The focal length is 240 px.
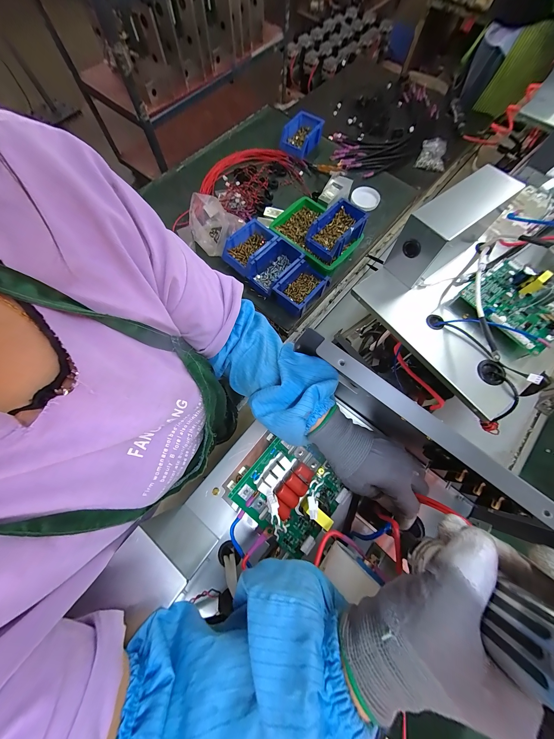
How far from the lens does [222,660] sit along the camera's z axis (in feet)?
0.56

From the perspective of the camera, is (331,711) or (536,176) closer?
(331,711)

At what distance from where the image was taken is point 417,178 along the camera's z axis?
92.9 centimetres

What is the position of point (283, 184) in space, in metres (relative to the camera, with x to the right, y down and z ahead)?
(0.024, -0.671, 0.865)

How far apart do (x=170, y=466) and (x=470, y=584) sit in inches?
9.32

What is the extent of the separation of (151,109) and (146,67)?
0.17m

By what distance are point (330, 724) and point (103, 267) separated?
316 mm

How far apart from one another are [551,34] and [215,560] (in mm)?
1980

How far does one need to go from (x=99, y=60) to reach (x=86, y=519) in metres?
2.25

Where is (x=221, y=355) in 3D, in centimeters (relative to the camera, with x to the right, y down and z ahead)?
(-6.8, -1.7, 29.4)

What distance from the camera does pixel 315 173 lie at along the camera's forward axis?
903 millimetres

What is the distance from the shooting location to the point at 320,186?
0.91m

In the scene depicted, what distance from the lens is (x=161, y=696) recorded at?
0.16 metres

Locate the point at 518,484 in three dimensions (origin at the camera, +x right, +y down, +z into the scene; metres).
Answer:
(0.201, 0.096, 0.198)

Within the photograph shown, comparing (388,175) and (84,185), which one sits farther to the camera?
(388,175)

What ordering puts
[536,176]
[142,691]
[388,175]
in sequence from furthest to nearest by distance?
[388,175]
[536,176]
[142,691]

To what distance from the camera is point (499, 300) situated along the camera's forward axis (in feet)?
1.34

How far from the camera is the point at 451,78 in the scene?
5.436ft

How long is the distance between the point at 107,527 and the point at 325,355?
24.4cm

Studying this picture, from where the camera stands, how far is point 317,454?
0.32 meters

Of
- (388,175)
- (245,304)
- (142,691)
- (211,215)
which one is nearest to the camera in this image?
(142,691)

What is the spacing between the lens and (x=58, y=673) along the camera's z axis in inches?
5.71

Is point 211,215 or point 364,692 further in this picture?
point 211,215
